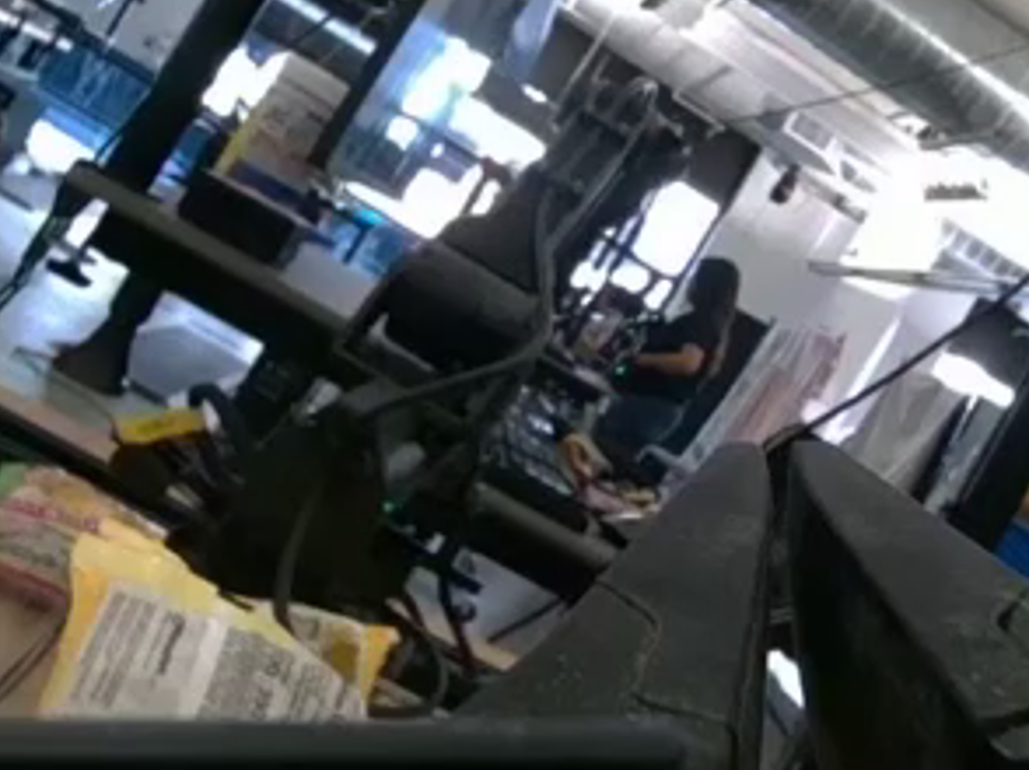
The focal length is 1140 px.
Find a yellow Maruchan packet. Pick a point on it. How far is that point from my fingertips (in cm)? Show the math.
Where the fingertips would meet: at (783, 510), depth ≈ 11.0 cm
Yellow Maruchan packet: at (166, 652), depth ≈ 36.8 cm
Ahead = object depth - fingertip depth = 36.8 - 11.0 = 25.8 cm
Right of the fingertips ≈ -17.7 cm
Down from the fingertips ≈ 9.2 cm
Distance = √(ahead² + right² + down²) = √(25.8² + (-17.7)² + 9.2²) = 32.6 cm
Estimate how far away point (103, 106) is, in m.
4.958
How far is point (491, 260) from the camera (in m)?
0.559
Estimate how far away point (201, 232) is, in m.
1.155
